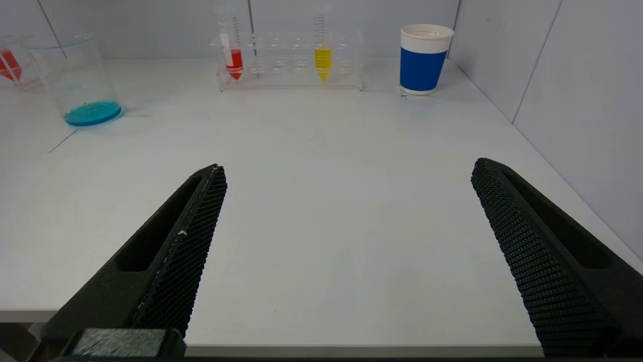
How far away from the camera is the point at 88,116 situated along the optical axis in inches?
17.39

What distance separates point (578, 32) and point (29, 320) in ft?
1.750

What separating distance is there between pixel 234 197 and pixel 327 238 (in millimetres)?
107

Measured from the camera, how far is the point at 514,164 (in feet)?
1.212

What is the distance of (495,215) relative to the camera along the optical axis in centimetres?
10.8

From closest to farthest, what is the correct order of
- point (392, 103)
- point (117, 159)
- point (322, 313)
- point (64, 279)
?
point (322, 313) → point (64, 279) → point (117, 159) → point (392, 103)

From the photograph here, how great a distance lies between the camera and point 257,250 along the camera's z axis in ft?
0.895

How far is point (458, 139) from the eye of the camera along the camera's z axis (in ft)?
1.356

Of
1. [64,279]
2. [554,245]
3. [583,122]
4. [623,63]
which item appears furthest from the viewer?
[583,122]

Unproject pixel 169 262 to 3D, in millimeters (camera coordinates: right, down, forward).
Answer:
(-37, 18, 78)

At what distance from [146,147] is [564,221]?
429mm

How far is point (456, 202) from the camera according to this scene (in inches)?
12.51

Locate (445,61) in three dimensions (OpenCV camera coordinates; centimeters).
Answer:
(24.2, -24.5, 64.6)

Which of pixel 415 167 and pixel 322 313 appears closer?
pixel 322 313

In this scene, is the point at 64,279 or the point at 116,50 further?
the point at 116,50

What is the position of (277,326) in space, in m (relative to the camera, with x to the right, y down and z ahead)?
(-0.032, 0.095, 0.220)

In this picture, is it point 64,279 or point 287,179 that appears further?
point 287,179

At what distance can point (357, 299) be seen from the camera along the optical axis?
235 mm

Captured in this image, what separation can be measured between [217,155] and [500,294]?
0.317 m

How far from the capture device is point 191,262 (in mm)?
91

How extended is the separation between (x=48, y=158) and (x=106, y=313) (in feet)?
1.411

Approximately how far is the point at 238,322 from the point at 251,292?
0.024 metres

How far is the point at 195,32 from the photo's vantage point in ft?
2.136
